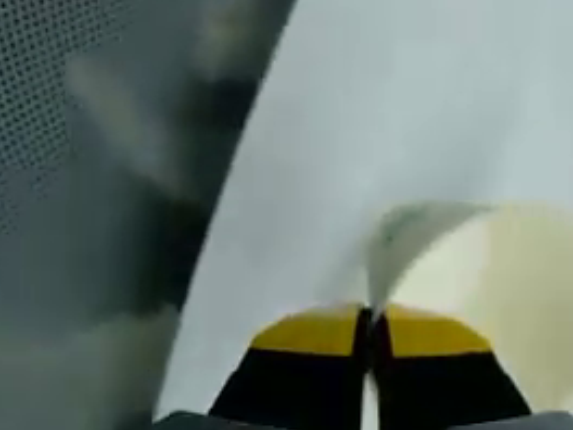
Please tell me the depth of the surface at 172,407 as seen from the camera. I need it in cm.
23.3

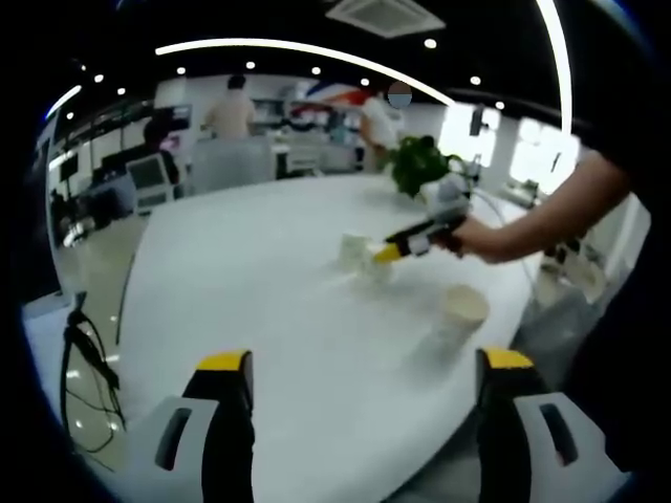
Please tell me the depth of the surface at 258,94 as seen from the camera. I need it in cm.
353.3

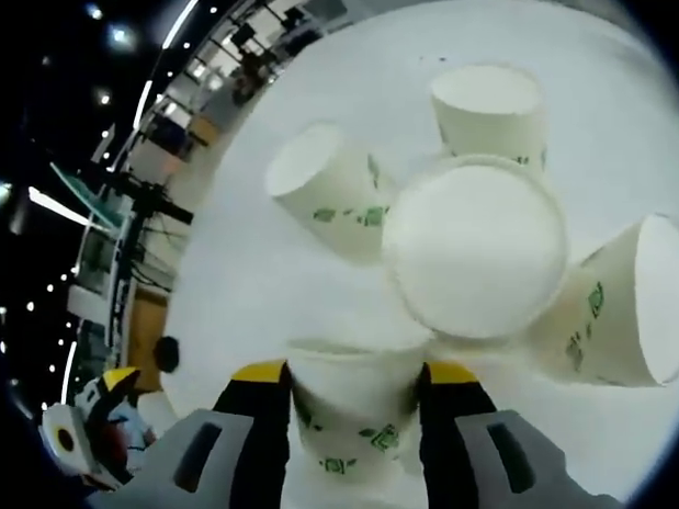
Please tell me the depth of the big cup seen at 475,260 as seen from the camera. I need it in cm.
4.8

